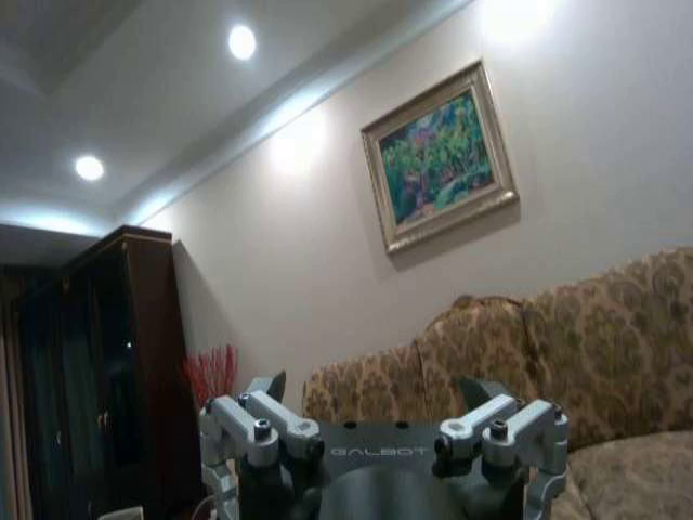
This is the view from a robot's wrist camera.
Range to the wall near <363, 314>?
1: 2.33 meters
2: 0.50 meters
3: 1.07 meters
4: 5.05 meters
1
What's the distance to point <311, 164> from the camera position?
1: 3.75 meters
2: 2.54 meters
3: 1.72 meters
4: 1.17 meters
2
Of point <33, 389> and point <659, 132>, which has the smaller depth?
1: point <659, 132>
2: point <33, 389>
1
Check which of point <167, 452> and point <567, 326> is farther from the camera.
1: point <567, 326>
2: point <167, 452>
2
